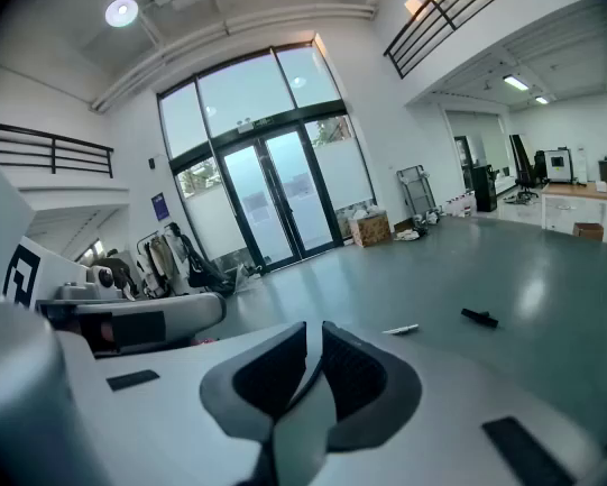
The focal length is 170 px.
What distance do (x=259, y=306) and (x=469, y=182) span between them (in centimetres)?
517.9

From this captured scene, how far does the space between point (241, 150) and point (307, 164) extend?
120.8 cm

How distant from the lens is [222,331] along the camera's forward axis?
5.835 feet

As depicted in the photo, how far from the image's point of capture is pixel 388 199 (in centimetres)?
280.6

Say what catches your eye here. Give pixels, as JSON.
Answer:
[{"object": "nozzle", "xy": [477, 317]}]

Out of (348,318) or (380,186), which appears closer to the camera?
(348,318)

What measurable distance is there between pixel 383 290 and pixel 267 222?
7.309 feet

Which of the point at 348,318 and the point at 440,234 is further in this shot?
the point at 440,234

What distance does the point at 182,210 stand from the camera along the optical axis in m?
2.77

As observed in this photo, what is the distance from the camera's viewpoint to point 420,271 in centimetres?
151.9

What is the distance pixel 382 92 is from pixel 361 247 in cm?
297.4

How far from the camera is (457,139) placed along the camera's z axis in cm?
278.8

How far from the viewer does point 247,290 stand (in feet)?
8.99

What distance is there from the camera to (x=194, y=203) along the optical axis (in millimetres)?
2887

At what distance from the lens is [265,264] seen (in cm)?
315.8

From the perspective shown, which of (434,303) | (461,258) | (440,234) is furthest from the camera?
(440,234)

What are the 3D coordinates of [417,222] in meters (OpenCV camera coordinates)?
(2.006, -0.358, 2.600)

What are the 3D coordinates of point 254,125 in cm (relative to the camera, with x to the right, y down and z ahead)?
(-88.7, -204.7, 257.4)
